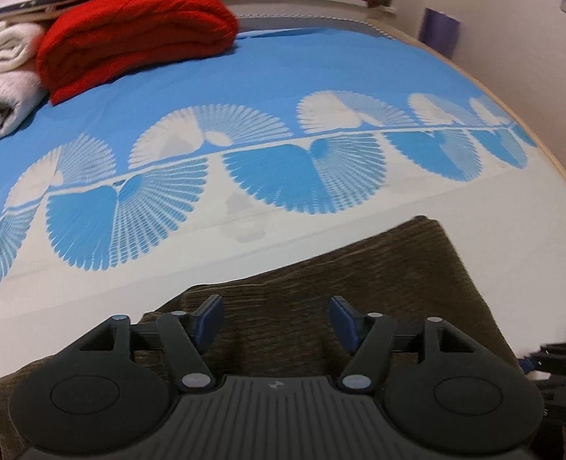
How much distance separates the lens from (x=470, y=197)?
0.395 metres

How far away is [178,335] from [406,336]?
7.9cm

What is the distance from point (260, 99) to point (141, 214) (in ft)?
1.097

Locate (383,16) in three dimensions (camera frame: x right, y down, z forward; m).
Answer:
(0.569, -1.198, 1.083)

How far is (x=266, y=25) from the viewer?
0.849 meters

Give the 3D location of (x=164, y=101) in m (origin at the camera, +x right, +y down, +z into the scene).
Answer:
(-0.247, -0.271, 0.484)

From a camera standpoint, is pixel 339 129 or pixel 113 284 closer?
pixel 113 284

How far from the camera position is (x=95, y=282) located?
0.859 ft

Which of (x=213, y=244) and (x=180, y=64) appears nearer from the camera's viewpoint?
(x=213, y=244)

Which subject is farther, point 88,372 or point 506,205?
point 506,205

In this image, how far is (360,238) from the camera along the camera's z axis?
334mm

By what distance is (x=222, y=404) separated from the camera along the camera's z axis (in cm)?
5.1

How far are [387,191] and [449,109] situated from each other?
47.0cm

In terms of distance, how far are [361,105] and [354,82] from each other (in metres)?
0.126

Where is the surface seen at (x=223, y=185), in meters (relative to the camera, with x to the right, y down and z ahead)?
(-0.082, -0.061, 0.366)

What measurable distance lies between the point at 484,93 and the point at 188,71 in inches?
41.36

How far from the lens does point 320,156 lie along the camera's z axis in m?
0.420

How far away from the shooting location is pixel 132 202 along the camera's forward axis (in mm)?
335

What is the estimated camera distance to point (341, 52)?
72.9 cm

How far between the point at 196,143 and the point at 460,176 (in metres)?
0.485

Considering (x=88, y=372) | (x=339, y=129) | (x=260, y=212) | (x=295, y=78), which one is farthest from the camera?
(x=295, y=78)

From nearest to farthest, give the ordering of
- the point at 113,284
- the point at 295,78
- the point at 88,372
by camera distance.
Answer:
the point at 88,372 < the point at 113,284 < the point at 295,78

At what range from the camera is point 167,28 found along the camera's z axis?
50.1 cm
